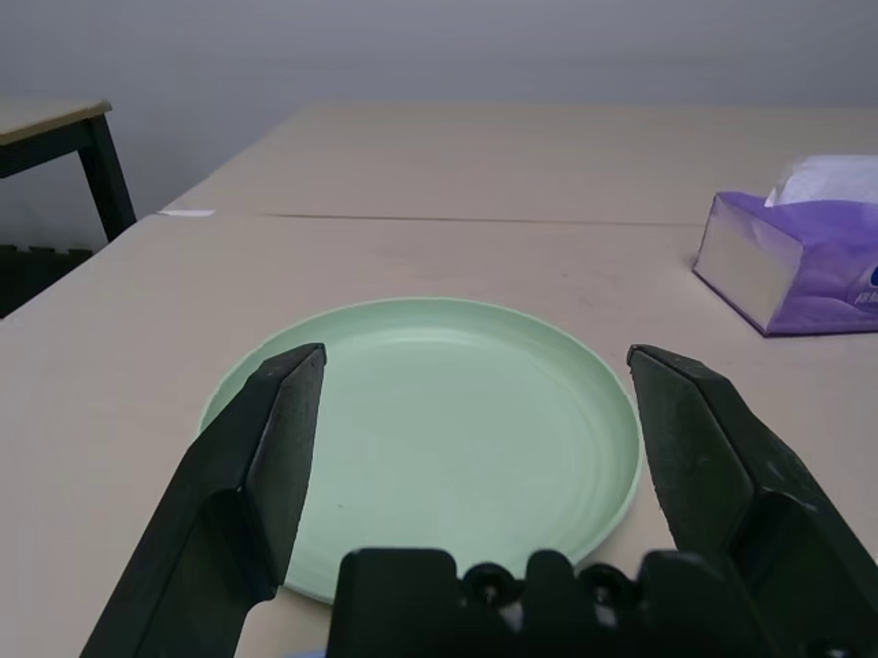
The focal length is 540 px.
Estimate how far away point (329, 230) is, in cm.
47.4
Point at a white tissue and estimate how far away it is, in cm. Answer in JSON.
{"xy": [818, 177], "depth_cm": 32.3}
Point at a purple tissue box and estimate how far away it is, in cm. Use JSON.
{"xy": [793, 266], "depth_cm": 29.9}
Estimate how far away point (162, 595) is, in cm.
6.3
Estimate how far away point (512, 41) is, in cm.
133.4
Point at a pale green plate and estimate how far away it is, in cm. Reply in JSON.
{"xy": [480, 435], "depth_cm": 24.5}
